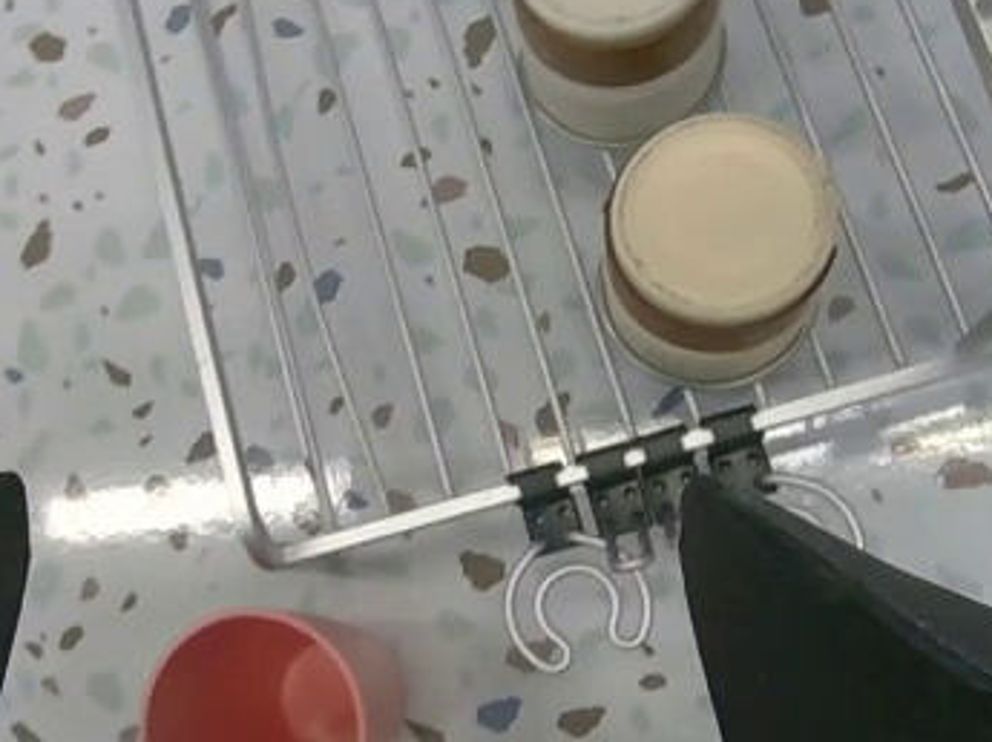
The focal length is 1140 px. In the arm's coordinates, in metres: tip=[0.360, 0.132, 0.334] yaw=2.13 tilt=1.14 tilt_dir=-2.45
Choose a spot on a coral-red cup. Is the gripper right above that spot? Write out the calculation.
Coral-red cup: at (271, 717)
Where the gripper would land: (595, 598)
Offset right in the picture ≈ -0.129 m
Offset up in the picture ≈ -0.046 m
Picture right, in the arm's axes = (cos(yaw), sin(yaw)) = (cos(2.13), sin(2.13)) = (-0.531, 0.848)
Picture up, in the arm's axes = (-sin(yaw), cos(yaw)) = (-0.848, -0.531)
Move = offset right * picture right + offset up * picture up = -0.129 * (-0.531, 0.848) + (-0.046) * (-0.848, -0.531) = (0.108, -0.085) m
Goal = tip + move = (0.360, 0.132) + (0.108, -0.085) = (0.468, 0.047) m
Length of the move = sqrt(0.108^2 + (-0.085)^2) = 0.137 m
Lined up (within 0.02 m)? 0.137 >= 0.02, so no
